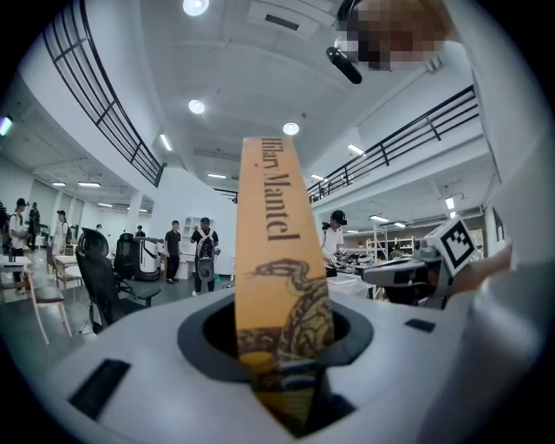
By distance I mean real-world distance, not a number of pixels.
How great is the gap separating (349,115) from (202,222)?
16.886ft

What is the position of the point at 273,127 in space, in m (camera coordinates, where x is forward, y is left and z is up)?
(4.731, 0.092, 3.891)

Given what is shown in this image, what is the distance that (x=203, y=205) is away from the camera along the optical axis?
4008mm

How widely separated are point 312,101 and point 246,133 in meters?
3.12

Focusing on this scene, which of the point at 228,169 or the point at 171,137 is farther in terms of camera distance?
the point at 228,169

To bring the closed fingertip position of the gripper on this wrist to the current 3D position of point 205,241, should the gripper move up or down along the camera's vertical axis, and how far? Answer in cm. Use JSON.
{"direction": "down", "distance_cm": 32.5}

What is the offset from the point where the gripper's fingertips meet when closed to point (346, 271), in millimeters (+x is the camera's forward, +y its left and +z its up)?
(4194, -2593, -1801)

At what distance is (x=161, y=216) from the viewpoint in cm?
343.2

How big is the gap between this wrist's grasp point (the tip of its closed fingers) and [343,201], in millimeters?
3811

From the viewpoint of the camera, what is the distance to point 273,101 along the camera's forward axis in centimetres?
356.0

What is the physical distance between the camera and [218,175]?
8020mm

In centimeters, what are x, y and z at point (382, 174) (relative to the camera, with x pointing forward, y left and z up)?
(219.6, -223.5, 98.3)

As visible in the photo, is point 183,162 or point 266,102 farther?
point 183,162

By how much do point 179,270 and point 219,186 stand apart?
7.24m

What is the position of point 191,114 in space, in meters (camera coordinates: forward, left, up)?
(3.804, 3.384, 4.285)

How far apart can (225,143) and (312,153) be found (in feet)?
14.02

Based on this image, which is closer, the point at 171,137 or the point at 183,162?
the point at 171,137

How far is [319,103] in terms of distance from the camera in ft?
10.93

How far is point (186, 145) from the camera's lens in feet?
16.24

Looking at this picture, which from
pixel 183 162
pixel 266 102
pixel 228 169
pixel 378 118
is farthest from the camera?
pixel 228 169

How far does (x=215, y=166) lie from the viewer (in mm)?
7363

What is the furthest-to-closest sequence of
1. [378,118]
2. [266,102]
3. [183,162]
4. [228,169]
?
[228,169] → [183,162] → [266,102] → [378,118]

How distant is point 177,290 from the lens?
7.294 ft

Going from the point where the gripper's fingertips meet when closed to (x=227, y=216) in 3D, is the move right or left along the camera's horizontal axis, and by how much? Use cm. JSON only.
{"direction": "left", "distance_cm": 164.2}

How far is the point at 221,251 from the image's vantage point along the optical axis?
4.00 metres

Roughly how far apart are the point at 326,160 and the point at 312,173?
1.27 m

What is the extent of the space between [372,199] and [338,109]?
314.8 centimetres
